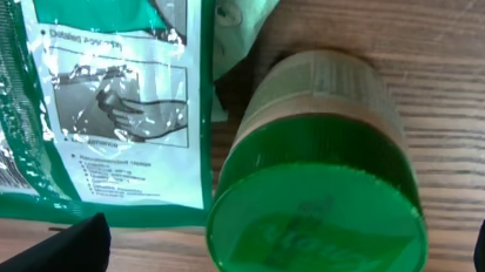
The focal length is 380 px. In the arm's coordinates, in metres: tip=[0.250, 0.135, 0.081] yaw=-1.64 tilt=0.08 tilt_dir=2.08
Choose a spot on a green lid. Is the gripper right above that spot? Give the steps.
Green lid: at (320, 222)
Where the gripper would land: (294, 208)
Offset right in the picture ~ 0.007 m
Offset up in the picture ~ -0.004 m
Picture right, in the arm's axes = (cos(yaw), sin(yaw)) = (cos(-1.64), sin(-1.64)) = (-0.069, -0.998)
Picture up, in the arm's axes = (-sin(yaw), cos(yaw)) = (0.998, -0.069)
Move = offset right * picture right + offset up * picture up = 0.007 * (-0.069, -0.998) + (-0.004) * (0.998, -0.069) = (-0.004, -0.007) m
New position = tip + move = (0.250, 0.135) + (-0.004, -0.007) = (0.246, 0.128) m
Length of the move = sqrt((-0.004)**2 + (-0.007)**2) = 0.008 m
Lined up (within 0.02 m)? 0.008 < 0.02, so yes
